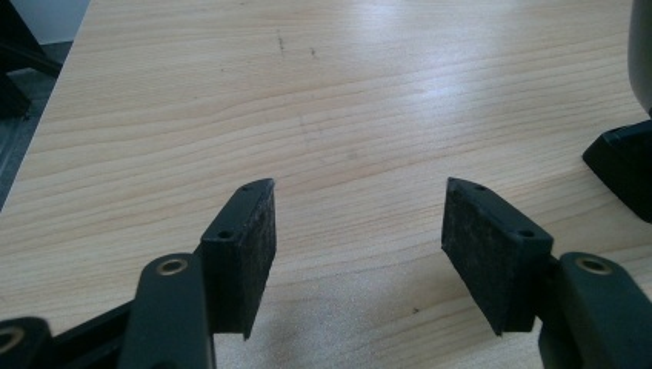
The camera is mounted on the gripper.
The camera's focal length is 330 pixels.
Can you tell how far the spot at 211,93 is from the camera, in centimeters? around 21.0 centimeters
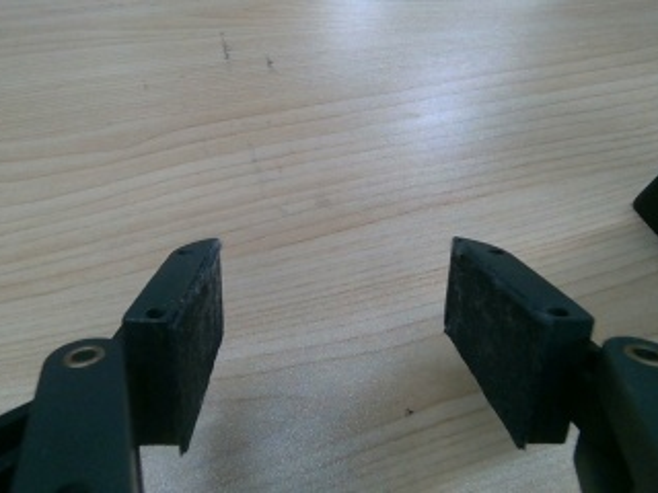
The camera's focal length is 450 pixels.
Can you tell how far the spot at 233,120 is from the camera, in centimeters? around 20.2 centimeters
